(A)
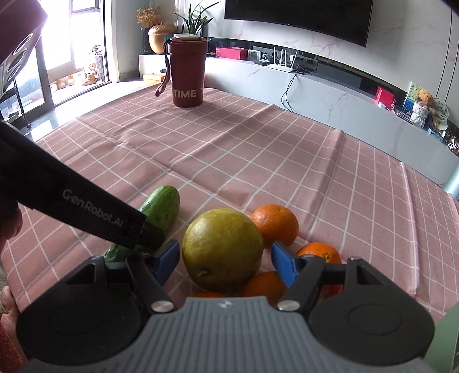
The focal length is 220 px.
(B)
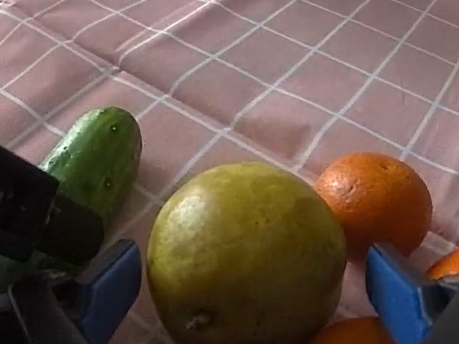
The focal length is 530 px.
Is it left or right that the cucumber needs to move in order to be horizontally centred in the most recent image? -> right
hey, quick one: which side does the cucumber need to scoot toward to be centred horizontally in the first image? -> right
